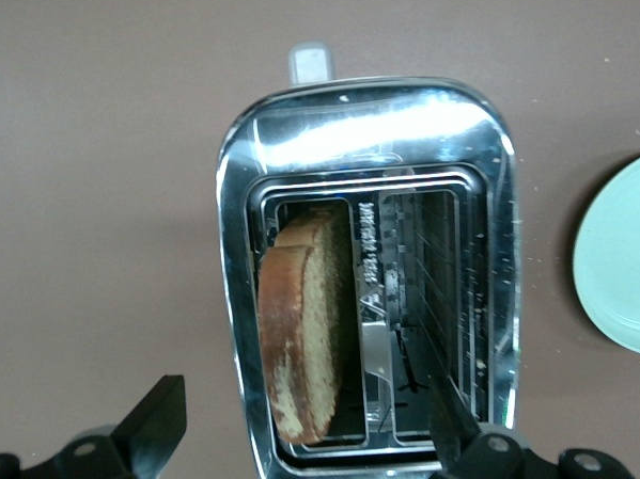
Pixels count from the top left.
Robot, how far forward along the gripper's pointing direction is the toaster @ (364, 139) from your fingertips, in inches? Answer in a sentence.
Moving straight along its axis, the tool tip reaches the level of the toaster @ (364, 139) after 1.5 inches.

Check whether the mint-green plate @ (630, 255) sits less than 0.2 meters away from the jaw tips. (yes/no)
No.

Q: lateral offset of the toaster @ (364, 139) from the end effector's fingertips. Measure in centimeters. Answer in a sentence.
Seen from the wrist camera, the toaster @ (364, 139) is offset from the fingertips by 2.4 centimeters right.

